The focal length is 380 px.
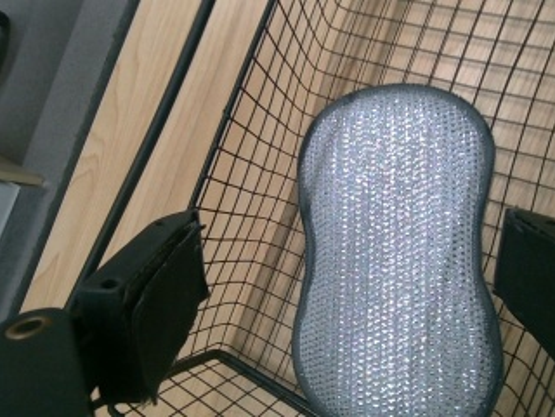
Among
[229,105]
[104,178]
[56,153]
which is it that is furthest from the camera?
[56,153]

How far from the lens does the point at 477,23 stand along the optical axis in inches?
7.46

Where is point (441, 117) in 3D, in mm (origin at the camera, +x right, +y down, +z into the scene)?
(77, -43, 171)

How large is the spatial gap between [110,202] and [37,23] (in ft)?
4.33

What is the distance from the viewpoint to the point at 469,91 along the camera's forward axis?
0.19m

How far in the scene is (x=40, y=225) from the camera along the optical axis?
1164mm

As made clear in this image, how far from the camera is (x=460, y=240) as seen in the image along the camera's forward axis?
0.540 ft

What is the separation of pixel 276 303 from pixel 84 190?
0.18 m

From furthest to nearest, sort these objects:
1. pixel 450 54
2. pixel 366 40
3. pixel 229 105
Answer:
pixel 366 40, pixel 450 54, pixel 229 105

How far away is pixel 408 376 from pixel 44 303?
28.2cm

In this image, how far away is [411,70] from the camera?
202 mm

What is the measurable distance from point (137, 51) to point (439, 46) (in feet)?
0.73

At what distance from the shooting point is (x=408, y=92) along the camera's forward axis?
17.7 cm

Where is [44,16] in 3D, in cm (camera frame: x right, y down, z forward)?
(-74.4, -61.4, 126.5)

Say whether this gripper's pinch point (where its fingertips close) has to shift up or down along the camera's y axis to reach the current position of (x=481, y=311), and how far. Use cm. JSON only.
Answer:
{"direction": "down", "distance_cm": 3.8}

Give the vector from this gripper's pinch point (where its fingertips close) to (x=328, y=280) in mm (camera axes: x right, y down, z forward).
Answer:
(6, 28, 74)

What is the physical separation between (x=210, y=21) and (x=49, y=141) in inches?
44.20

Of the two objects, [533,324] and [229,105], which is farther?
[229,105]

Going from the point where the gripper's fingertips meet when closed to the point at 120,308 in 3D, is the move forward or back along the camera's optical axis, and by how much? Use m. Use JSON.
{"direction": "back", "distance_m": 0.045}

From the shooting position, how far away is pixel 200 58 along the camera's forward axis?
26.9cm

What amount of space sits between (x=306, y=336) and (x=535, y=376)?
107 millimetres

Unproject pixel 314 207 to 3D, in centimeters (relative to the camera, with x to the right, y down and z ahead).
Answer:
(2.0, 0.0, 19.4)

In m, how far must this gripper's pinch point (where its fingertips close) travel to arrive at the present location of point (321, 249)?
0.08

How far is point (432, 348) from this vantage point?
0.16m

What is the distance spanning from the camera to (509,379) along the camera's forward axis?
0.17m

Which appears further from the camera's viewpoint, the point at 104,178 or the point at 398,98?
the point at 104,178

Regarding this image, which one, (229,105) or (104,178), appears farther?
(104,178)
